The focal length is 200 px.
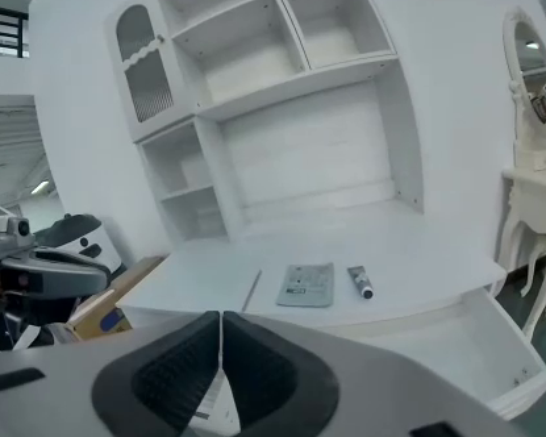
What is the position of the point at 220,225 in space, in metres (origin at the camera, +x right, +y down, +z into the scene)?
(-0.267, 0.039, 0.996)

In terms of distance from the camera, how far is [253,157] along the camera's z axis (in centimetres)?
87.6

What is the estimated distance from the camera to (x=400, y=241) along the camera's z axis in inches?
21.14

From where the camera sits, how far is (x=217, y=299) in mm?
454

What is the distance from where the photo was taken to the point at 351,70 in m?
0.57

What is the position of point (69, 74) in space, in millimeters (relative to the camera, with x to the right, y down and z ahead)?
(-1391, -1078, 743)

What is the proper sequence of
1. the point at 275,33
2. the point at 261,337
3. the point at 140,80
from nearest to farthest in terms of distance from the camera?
the point at 261,337, the point at 140,80, the point at 275,33

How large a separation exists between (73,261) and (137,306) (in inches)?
16.27

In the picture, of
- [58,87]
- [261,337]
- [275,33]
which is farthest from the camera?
[58,87]

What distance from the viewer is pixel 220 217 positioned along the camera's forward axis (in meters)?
0.98

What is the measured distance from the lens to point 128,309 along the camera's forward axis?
1.528ft

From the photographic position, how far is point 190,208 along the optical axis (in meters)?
0.95

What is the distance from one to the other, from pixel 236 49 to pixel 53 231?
129.4 centimetres

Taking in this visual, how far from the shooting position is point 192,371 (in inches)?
2.83

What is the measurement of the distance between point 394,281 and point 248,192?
27.39 inches

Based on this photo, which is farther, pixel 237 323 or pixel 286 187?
pixel 286 187

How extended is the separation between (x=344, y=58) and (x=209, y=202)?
815 mm

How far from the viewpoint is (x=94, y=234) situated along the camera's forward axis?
853mm

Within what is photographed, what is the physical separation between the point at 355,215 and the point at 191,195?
0.77m

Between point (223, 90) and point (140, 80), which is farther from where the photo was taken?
point (223, 90)

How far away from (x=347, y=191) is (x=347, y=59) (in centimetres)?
50.6

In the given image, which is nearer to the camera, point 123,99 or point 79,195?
point 123,99

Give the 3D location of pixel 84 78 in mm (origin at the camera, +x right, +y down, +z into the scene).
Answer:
(-1184, -963, 761)
